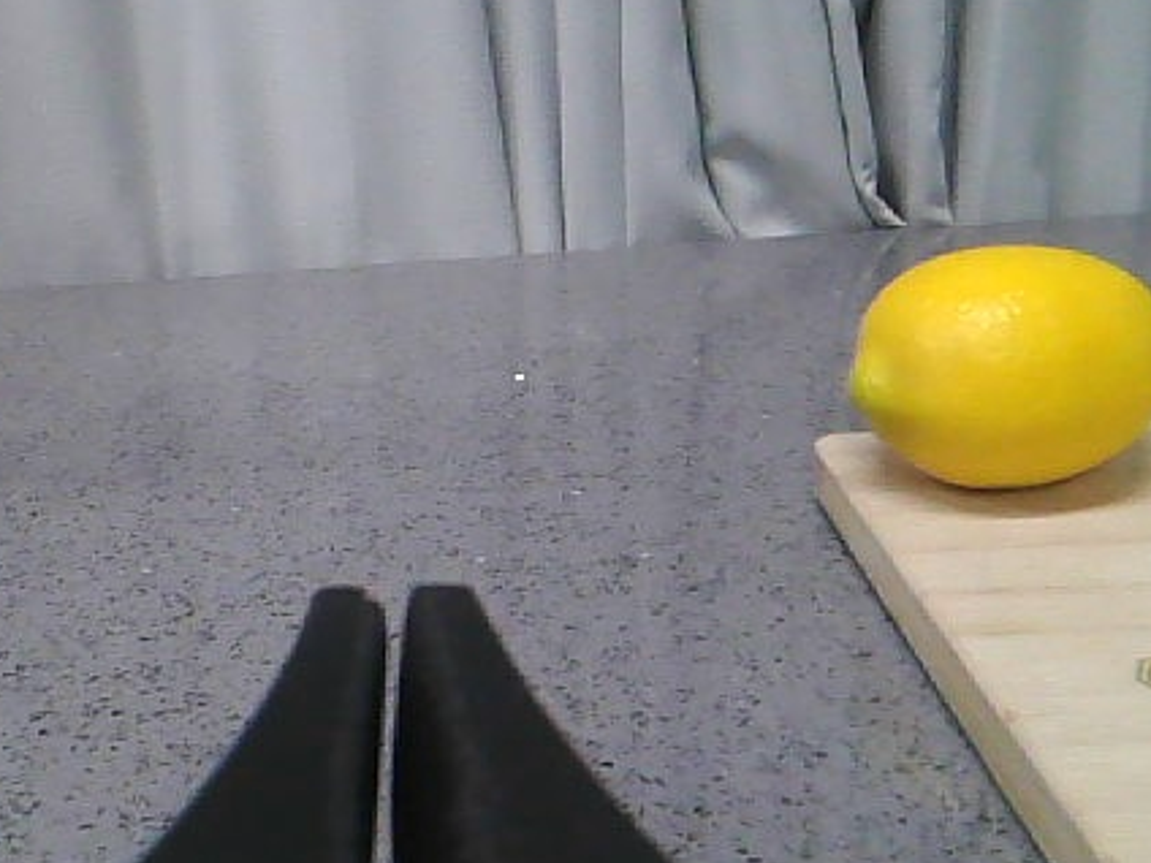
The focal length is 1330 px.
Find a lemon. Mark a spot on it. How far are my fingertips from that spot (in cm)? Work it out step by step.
Where the fingertips would meet: pixel (390, 680), depth ~ 11.6 cm
Lemon: pixel (1011, 367), depth ~ 33.1 cm
Ahead = object depth - fingertip depth = 33.1 - 11.6 = 21.5 cm
Right of the fingertips ~ 15.2 cm
Down from the fingertips ~ -1.6 cm
Distance = sqrt(ahead**2 + right**2 + down**2) = sqrt(21.5**2 + 15.2**2 + (-1.6)**2) = 26.4 cm
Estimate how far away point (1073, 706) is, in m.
0.268
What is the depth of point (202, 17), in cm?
72.0
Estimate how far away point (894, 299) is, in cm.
36.0
